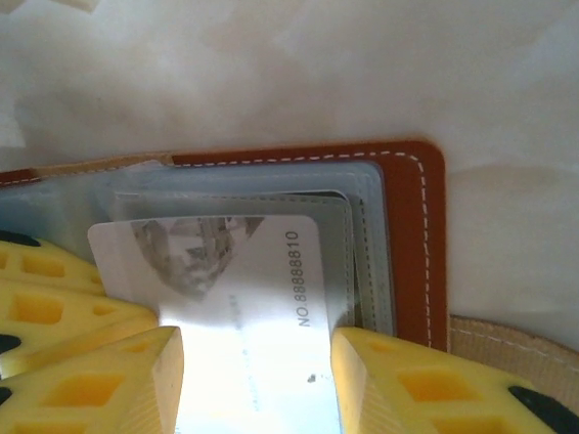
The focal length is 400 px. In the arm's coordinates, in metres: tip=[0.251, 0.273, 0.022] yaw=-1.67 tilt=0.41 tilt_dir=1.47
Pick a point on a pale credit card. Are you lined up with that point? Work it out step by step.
Pale credit card: at (237, 270)
Going straight down, the gripper lands at: (267, 332)
Error right in the image ≈ -0.007 m
Error up in the image ≈ 0.016 m
Image right, in the arm's axes = (cos(yaw), sin(yaw)) = (cos(-1.67), sin(-1.67)) = (-0.099, -0.995)
Image up, in the arm's axes = (-sin(yaw), cos(yaw)) = (0.995, -0.099)
Move = error right × image right + error up × image up = -0.007 × (-0.099, -0.995) + 0.016 × (0.995, -0.099) = (0.017, 0.005) m
Target = tip + move = (0.251, 0.273) + (0.017, 0.005) = (0.268, 0.278) m
Length of the move = √(0.017² + 0.005²) = 0.018 m
Lined up (within 0.02 m)? 0.018 < 0.02, so yes
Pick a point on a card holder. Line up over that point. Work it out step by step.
Card holder: at (411, 240)
Going straight down, the gripper lands at: (267, 332)
Error right in the image ≈ 0.028 m
Error up in the image ≈ 0.029 m
Image right, in the arm's axes = (cos(yaw), sin(yaw)) = (cos(-1.67), sin(-1.67)) = (-0.099, -0.995)
Image up, in the arm's axes = (-sin(yaw), cos(yaw)) = (0.995, -0.099)
Move = error right × image right + error up × image up = 0.028 × (-0.099, -0.995) + 0.029 × (0.995, -0.099) = (0.026, -0.031) m
Target = tip + move = (0.251, 0.273) + (0.026, -0.031) = (0.277, 0.242) m
Length of the move = √(0.026² + (-0.031)²) = 0.040 m
Lined up to begin with (within 0.02 m)? 0.040 ≥ 0.02, so no
